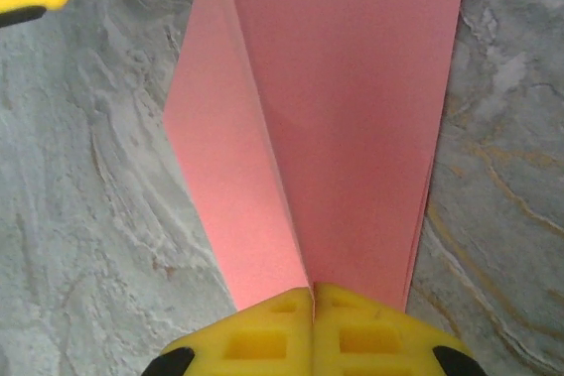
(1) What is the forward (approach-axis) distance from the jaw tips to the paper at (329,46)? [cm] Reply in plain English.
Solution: I'd say 4.1 centimeters.
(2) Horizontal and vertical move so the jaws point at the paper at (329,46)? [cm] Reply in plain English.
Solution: Correction is 0.5 centimeters to the right and 5.4 centimeters up.
